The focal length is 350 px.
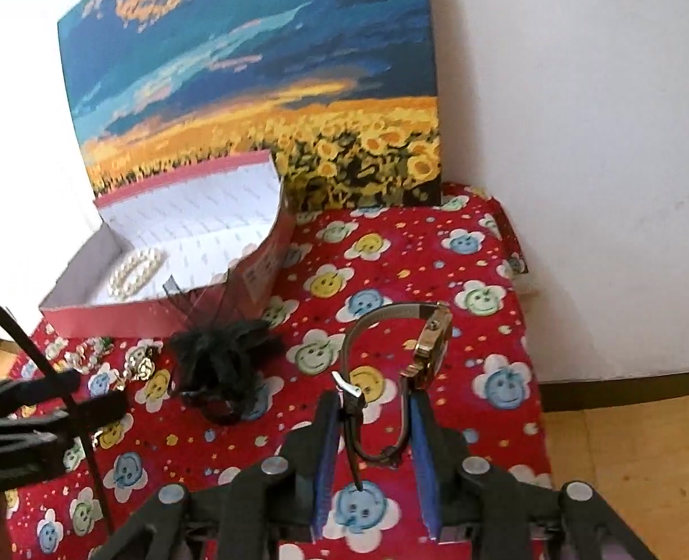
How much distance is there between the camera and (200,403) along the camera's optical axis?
7.85 inches

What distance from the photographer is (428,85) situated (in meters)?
0.289

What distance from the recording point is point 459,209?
0.342m

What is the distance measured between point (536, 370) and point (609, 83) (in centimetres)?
51.5

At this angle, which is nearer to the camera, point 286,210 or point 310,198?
point 286,210

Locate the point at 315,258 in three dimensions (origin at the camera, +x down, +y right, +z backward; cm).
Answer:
(-2.0, -2.6, -31.4)

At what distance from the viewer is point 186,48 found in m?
0.296

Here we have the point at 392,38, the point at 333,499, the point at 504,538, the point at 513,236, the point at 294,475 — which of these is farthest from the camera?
the point at 513,236

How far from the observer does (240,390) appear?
197mm

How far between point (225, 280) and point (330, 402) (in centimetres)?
14.9

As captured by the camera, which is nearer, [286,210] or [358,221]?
[286,210]

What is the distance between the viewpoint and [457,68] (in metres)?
0.307

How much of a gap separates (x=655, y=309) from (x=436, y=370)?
0.602m

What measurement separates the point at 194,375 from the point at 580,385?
0.736 metres

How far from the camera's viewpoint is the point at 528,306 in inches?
19.20

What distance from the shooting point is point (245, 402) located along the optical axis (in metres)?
0.202

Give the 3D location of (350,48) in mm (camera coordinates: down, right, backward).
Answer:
(-223, 1, -281)

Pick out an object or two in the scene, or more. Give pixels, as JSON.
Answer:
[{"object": "thin dark strap", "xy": [345, 353]}]
